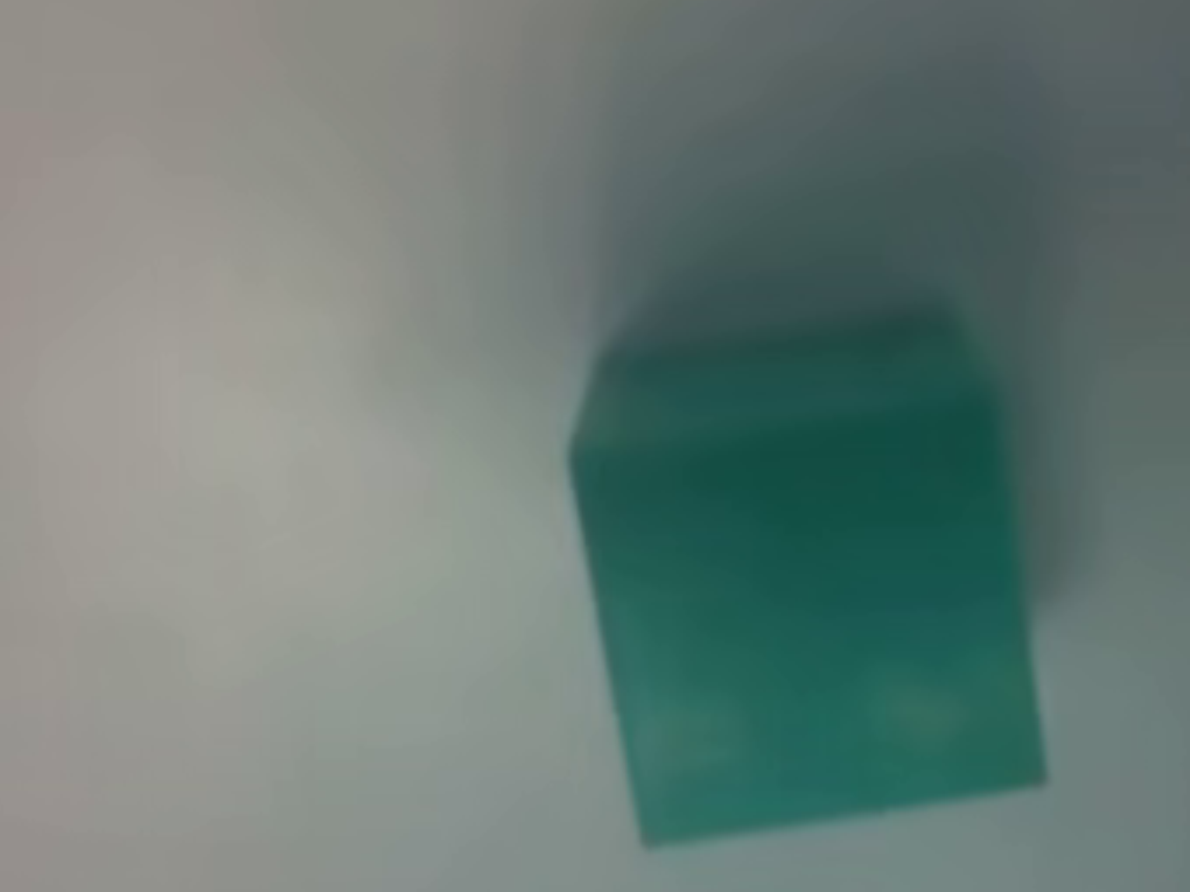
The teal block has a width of 0.039 metres.
